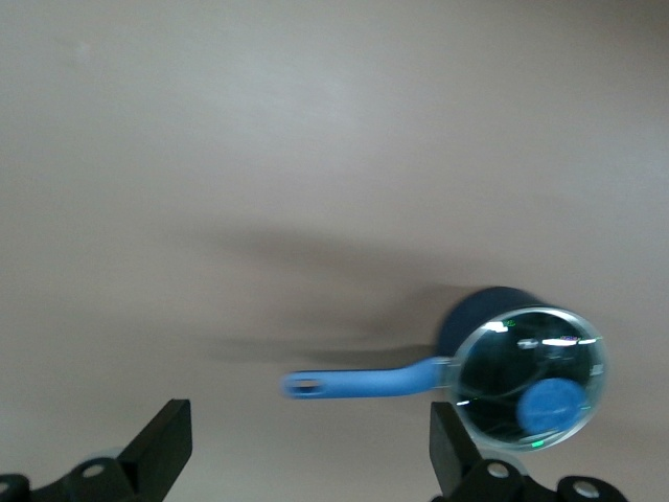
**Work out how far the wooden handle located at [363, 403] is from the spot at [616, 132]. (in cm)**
This photo doesn't show any wooden handle.

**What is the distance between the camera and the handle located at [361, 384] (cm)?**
40.1 centimetres

